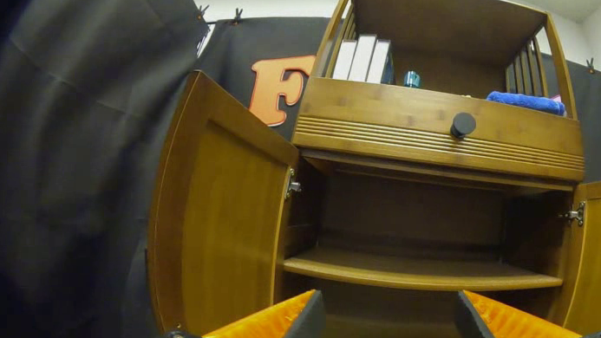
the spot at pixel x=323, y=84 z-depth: 8.7 in
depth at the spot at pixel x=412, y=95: 7.7 in
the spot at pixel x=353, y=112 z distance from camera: 8.3 in
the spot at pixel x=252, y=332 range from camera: 3.5 in
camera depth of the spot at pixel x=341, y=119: 8.5 in
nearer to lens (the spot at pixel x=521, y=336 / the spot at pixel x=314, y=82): The spot at pixel x=521, y=336
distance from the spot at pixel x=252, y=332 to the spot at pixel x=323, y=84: 7.9 in
